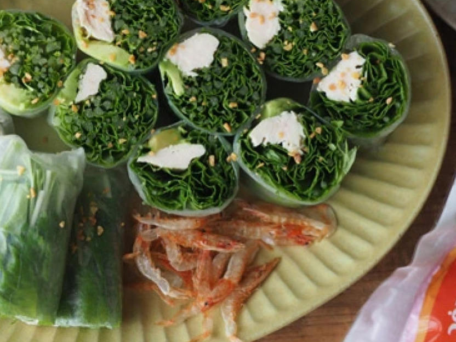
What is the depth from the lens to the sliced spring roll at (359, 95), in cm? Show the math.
Edges: (393, 45), (328, 122)
True size across the line of sight ~ 4.4 cm
Size in the image = sqrt((393 - 328)**2 + (122 - 45)**2) = 101 px
Focal length ~ 1320 px
Distance = focal length * true size / size in the image = 1320 * 4.4 / 101 = 57.5 cm
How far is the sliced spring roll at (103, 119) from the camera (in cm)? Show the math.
Edges: (144, 77), (87, 162)
True size across the line of sight ~ 4.5 cm
Size in the image = sqrt((144 - 87)**2 + (162 - 77)**2) = 102 px
Distance = focal length * true size / size in the image = 1320 * 4.5 / 102 = 58.2 cm
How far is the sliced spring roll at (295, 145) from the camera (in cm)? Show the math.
Edges: (251, 122), (335, 191)
True size across the line of sight ~ 4.8 cm
Size in the image = sqrt((335 - 251)**2 + (191 - 122)**2) = 109 px
Distance = focal length * true size / size in the image = 1320 * 4.8 / 109 = 58.1 cm
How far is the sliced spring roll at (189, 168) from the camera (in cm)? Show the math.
Edges: (127, 168), (238, 168)
True size across the line of sight ~ 4.9 cm
Size in the image = 238 - 127 = 111 px
Distance = focal length * true size / size in the image = 1320 * 4.9 / 111 = 58.3 cm
